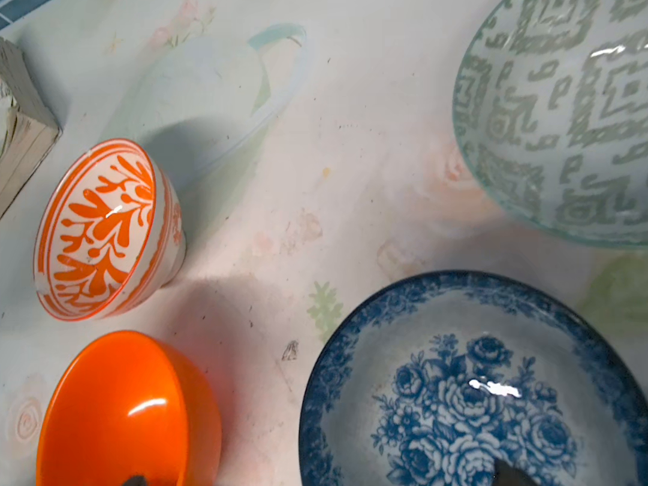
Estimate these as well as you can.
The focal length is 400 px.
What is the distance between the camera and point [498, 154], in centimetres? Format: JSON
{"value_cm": 19}
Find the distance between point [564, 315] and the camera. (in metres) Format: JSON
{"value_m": 0.14}
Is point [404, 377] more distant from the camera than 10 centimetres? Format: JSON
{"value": true}
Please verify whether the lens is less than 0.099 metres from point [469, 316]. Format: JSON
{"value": false}
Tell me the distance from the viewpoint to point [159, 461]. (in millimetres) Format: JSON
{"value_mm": 241}
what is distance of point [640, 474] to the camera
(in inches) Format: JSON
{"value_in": 5}
